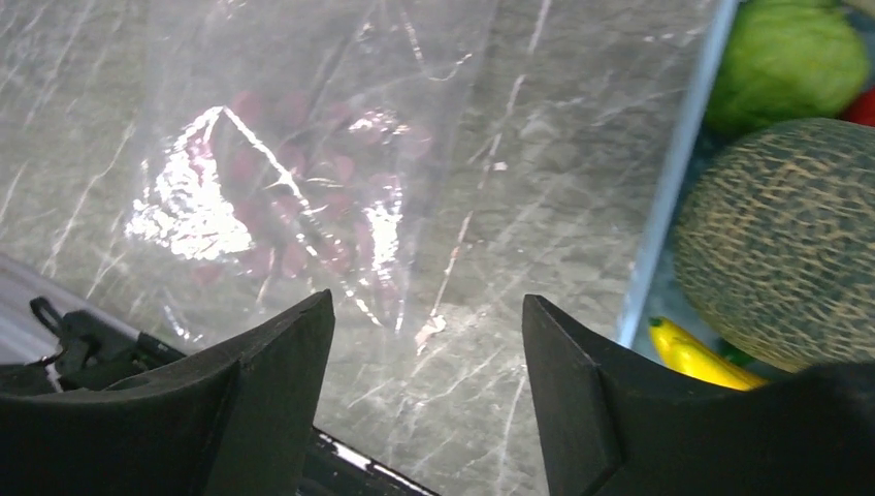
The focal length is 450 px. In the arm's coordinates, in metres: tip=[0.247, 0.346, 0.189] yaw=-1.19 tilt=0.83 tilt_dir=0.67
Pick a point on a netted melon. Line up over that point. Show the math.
Netted melon: pixel (776, 219)
Where the gripper would land: (515, 252)
Error right in the picture ≈ 0.121 m
Error up in the picture ≈ 0.027 m
Picture right, in the arm's axes = (cos(yaw), sin(yaw)) = (cos(-1.19), sin(-1.19)) = (0.372, -0.928)
Picture up, in the arm's axes = (-sin(yaw), cos(yaw)) = (0.928, 0.372)
Move = error right × picture right + error up × picture up = 0.121 × (0.372, -0.928) + 0.027 × (0.928, 0.372) = (0.070, -0.102) m
Target = tip + move = (0.247, 0.346) + (0.070, -0.102) = (0.317, 0.244) m
Distance to move = √(0.070² + (-0.102)²) = 0.124 m
Already lined up (within 0.02 m)? 0.124 ≥ 0.02, so no
